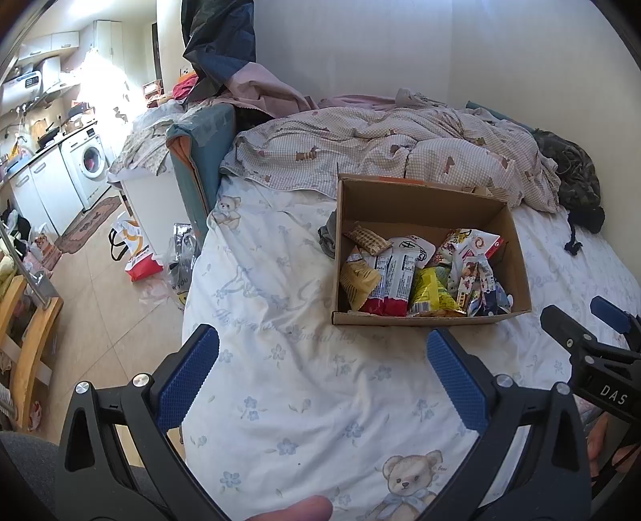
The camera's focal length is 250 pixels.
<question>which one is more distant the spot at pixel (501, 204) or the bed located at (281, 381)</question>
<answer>the spot at pixel (501, 204)</answer>
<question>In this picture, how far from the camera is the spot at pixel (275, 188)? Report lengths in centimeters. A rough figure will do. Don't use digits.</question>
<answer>sixty-one centimetres</answer>
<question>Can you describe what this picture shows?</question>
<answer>Black grippers with blue pads reach over a bed with a teddy-bear-patterned sheet, where an open cardboard box holds several colourful packets, with rumpled bedding behind it and a kitchen area with a washing machine to the left.</answer>
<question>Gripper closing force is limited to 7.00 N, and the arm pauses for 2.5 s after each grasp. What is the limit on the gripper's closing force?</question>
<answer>7.00 N</answer>
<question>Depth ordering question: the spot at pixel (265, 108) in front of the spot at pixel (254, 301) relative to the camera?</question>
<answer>no</answer>
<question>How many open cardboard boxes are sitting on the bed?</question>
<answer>One box</answer>
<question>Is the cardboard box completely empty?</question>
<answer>No, it has several packets inside.</answer>
